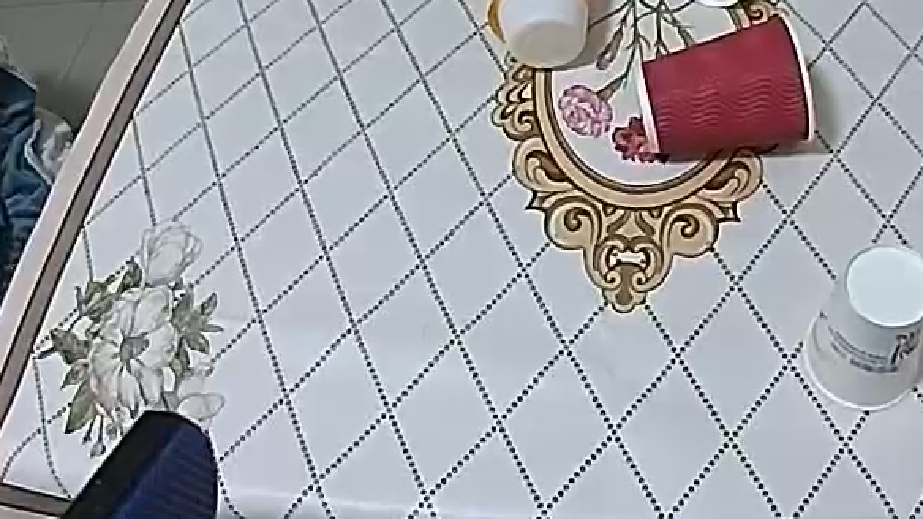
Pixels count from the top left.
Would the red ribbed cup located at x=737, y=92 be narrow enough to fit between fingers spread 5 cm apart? nope
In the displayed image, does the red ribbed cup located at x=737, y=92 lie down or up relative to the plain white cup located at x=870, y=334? up
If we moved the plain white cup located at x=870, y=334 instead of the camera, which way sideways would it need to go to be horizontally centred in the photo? left
